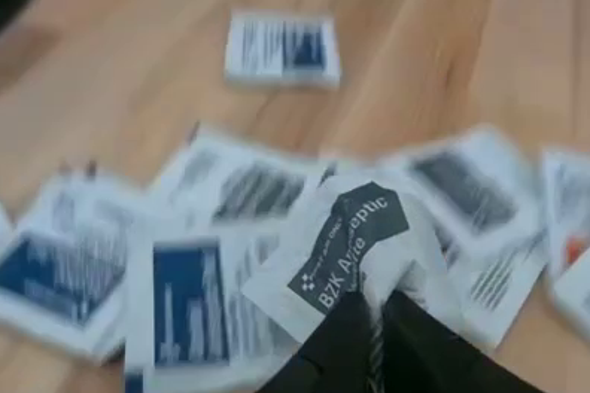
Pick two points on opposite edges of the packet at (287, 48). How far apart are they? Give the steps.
True size: about 4.8 cm
Edges: (227, 46), (337, 51)
Size in pixels = sqrt((337 - 227)^2 + (51 - 46)^2) = 110 px
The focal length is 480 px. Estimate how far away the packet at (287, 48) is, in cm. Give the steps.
Distance = focal length * true size / size in pixels = 480 * 4.8 / 110 = 20.9 cm
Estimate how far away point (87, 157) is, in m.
0.165
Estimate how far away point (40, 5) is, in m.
0.224
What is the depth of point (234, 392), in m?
0.116
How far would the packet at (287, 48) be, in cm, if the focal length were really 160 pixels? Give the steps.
Distance = focal length * true size / size in pixels = 160 * 4.8 / 110 = 7.0 cm
